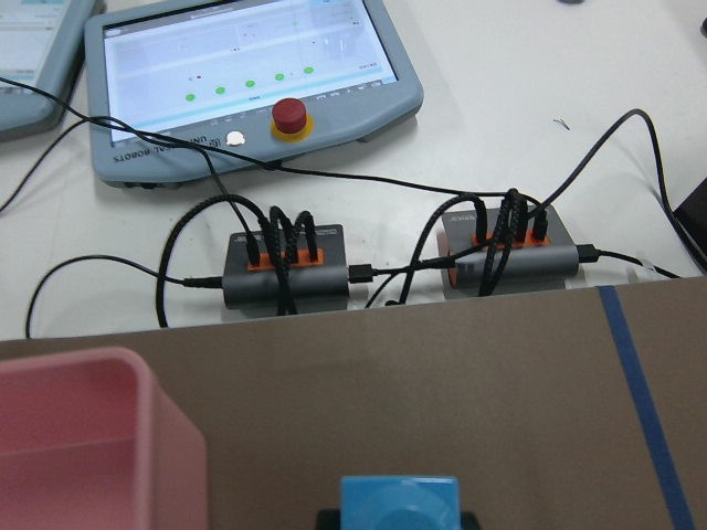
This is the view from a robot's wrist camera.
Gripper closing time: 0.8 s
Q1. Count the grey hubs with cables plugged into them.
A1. There are two grey hubs.

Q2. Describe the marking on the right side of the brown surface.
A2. A straight blue stripe

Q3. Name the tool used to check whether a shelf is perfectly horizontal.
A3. A spirit level

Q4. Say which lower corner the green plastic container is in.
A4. Lower left, but it's pink, not green.

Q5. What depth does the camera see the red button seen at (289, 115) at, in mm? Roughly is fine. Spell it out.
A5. four hundred thirty millimetres

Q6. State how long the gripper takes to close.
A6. 0.8 s

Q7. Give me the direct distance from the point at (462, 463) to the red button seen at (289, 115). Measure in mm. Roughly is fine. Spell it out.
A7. three hundred five millimetres

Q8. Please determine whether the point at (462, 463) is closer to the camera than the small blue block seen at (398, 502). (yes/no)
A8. no

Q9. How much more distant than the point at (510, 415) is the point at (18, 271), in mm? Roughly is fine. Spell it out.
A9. one hundred sixty-eight millimetres

